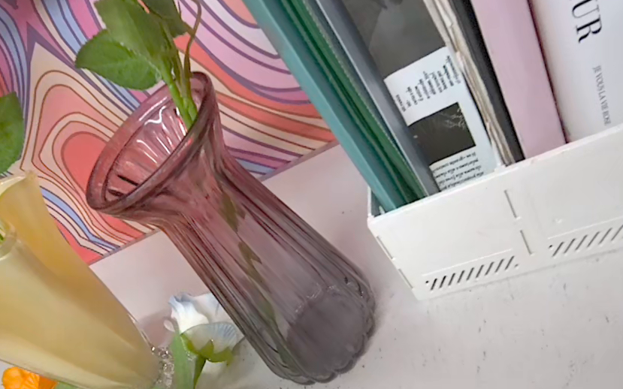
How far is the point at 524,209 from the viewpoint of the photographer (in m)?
0.33

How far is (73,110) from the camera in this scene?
0.64 m

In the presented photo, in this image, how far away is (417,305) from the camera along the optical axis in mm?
390

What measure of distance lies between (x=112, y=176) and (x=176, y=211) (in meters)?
0.06

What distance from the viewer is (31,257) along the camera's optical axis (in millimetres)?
332

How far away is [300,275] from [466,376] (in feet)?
0.42

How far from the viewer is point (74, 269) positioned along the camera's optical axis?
0.38 m

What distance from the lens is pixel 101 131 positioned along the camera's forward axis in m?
0.65

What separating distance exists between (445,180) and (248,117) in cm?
32.2

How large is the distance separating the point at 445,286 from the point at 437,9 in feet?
0.60

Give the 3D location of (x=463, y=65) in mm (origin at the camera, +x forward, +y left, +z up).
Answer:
(282, -75, 58)

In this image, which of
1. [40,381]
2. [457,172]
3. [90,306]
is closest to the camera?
[457,172]

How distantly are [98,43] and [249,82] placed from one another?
338mm

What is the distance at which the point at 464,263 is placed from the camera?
0.36 metres

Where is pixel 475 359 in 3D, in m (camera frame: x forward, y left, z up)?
(0.337, -0.108, -0.104)

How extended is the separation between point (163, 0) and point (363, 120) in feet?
0.41

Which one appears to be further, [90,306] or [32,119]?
[32,119]

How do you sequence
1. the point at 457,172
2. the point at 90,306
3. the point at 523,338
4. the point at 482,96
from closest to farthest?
the point at 482,96 → the point at 523,338 → the point at 457,172 → the point at 90,306

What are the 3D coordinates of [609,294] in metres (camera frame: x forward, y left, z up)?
(0.323, -0.180, -0.060)

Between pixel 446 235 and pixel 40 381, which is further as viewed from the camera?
pixel 40 381

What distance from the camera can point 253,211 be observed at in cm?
31.8

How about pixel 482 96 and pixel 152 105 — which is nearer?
pixel 482 96

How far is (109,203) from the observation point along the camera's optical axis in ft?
0.90
